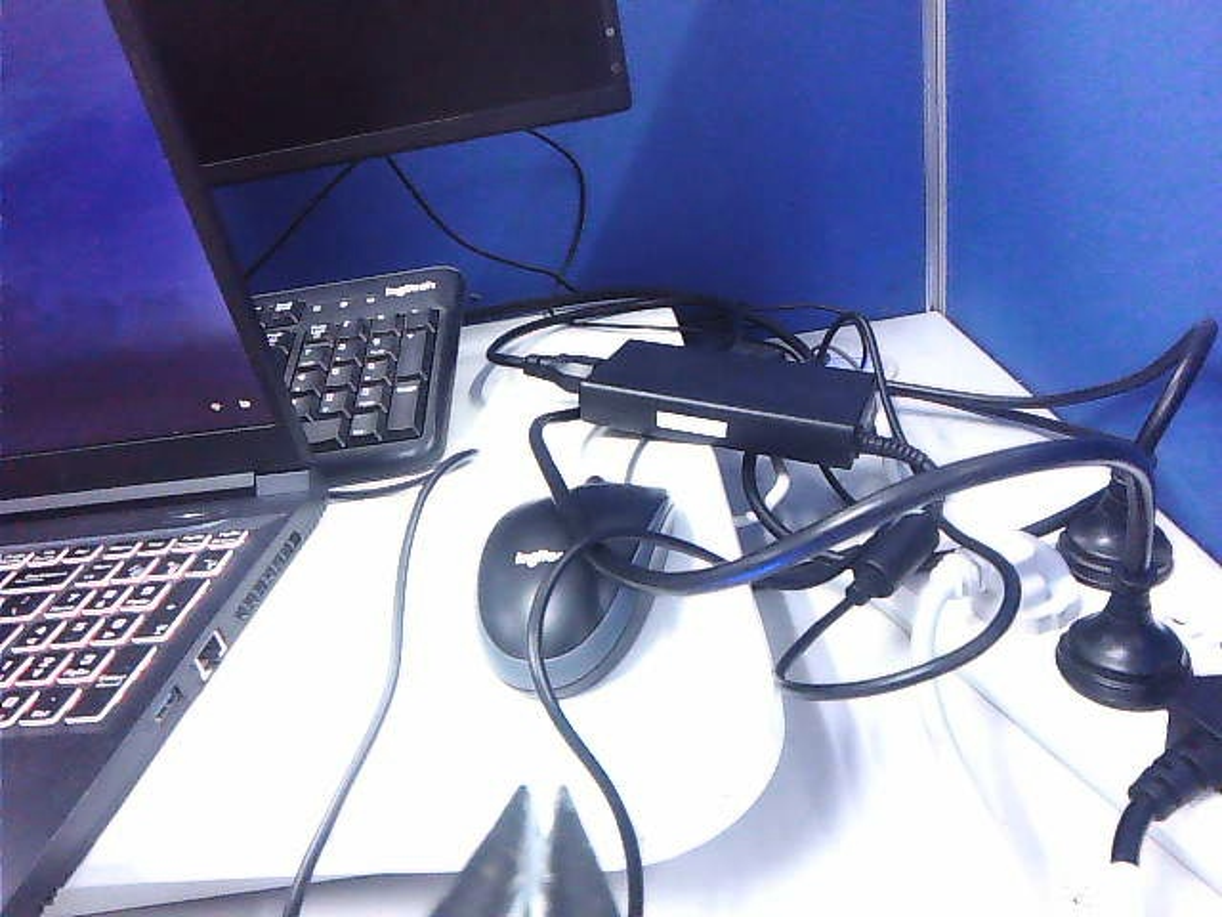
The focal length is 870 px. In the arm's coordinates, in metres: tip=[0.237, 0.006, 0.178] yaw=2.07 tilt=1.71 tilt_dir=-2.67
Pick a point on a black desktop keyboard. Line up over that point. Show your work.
Black desktop keyboard: at (365, 365)
Where the gripper would land: below the image
Error right in the image ≈ -0.145 m
Error up in the image ≈ 0.369 m
Image right, in the arm's axes = (cos(yaw), sin(yaw)) = (cos(2.07), sin(2.07)) = (-0.479, 0.878)
Image up, in the arm's axes = (-sin(yaw), cos(yaw)) = (-0.878, -0.479)
Move = error right * image right + error up * image up = -0.145 * (-0.479, 0.878) + 0.369 * (-0.878, -0.479) = (-0.255, -0.304) m
Goal = tip + move = (0.237, 0.006) + (-0.255, -0.304) = (-0.018, -0.298) m
Length of the move = sqrt((-0.255)^2 + (-0.304)^2) = 0.397 m
Lined up before the move (within 0.02 m)? 0.397 >= 0.02, so no
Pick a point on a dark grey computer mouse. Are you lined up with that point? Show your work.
Dark grey computer mouse: at (568, 583)
Where the gripper would land: below the image
Error right in the image ≈ -0.024 m
Error up in the image ≈ 0.158 m
Image right, in the arm's axes = (cos(yaw), sin(yaw)) = (cos(2.07), sin(2.07)) = (-0.479, 0.878)
Image up, in the arm's axes = (-sin(yaw), cos(yaw)) = (-0.878, -0.479)
Move = error right * image right + error up * image up = -0.024 * (-0.479, 0.878) + 0.158 * (-0.878, -0.479) = (-0.127, -0.097) m
Goal = tip + move = (0.237, 0.006) + (-0.127, -0.097) = (0.110, -0.091) m
Length of the move = sqrt((-0.127)^2 + (-0.097)^2) = 0.160 m
Lined up (within 0.02 m)? 0.160 >= 0.02, so no
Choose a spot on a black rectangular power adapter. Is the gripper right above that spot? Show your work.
Black rectangular power adapter: at (726, 402)
Where the gripper would land: below the image
Error right in the image ≈ 0.038 m
Error up in the image ≈ 0.304 m
Image right, in the arm's axes = (cos(yaw), sin(yaw)) = (cos(2.07), sin(2.07)) = (-0.479, 0.878)
Image up, in the arm's axes = (-sin(yaw), cos(yaw)) = (-0.878, -0.479)
Move = error right * image right + error up * image up = 0.038 * (-0.479, 0.878) + 0.304 * (-0.878, -0.479) = (-0.285, -0.112) m
Goal = tip + move = (0.237, 0.006) + (-0.285, -0.112) = (-0.048, -0.106) m
Length of the move = sqrt((-0.285)^2 + (-0.112)^2) = 0.306 m
Lined up (within 0.02 m)? 0.306 >= 0.02, so no
